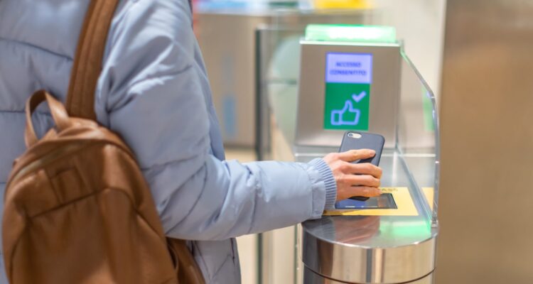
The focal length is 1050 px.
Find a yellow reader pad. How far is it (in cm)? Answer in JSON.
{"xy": [398, 198], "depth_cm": 186.1}
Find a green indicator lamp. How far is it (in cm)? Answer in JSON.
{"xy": [351, 33], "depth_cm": 212.2}
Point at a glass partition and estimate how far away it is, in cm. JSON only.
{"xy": [419, 136], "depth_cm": 204.6}
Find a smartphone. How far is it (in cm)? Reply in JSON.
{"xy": [362, 144], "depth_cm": 187.0}
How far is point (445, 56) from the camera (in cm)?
224.7
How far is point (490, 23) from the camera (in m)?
2.162
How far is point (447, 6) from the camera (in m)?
2.221
